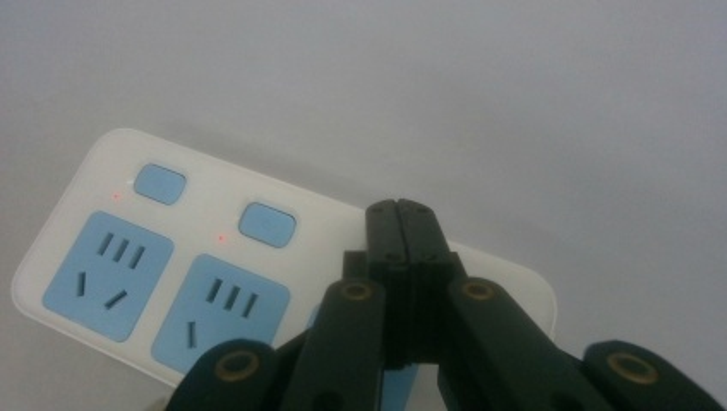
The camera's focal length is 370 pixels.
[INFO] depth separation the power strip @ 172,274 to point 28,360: 1 inch.
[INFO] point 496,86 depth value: 6 inches.
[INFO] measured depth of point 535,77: 6 inches.
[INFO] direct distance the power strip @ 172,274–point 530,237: 5 inches.
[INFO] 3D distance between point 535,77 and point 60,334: 9 inches.
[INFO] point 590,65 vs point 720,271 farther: Point 590,65.
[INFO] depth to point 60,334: 6 inches.
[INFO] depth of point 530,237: 6 inches.
